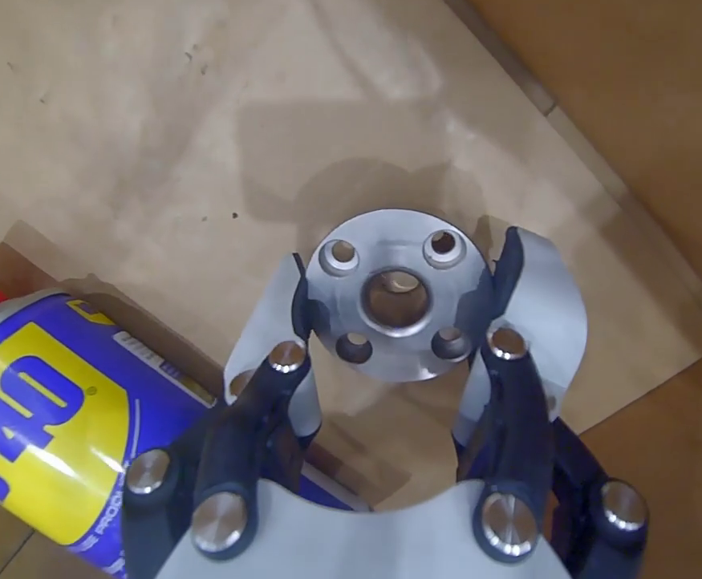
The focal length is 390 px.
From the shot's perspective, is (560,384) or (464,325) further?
(464,325)

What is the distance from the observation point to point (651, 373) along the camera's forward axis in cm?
14.0

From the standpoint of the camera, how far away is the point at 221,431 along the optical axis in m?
0.075

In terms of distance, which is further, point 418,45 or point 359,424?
point 359,424

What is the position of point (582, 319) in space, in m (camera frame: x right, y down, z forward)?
(0.052, 0.007, 0.084)

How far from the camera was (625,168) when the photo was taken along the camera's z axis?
0.323 ft

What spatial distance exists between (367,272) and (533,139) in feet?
0.221

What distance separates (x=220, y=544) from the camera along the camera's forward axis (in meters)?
0.058

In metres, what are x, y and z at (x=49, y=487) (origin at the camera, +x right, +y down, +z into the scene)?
(-0.087, 0.057, 0.115)

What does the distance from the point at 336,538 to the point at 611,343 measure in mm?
127

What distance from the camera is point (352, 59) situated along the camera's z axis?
0.363 feet

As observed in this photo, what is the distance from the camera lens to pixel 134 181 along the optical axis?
0.137 meters

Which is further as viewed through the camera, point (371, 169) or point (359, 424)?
point (359, 424)

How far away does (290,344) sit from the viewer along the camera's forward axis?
0.092 meters

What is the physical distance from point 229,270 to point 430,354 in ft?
0.267

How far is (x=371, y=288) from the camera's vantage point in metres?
0.110

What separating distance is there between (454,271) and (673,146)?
2.17 inches

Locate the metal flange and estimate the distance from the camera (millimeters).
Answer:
(400, 360), 115 millimeters
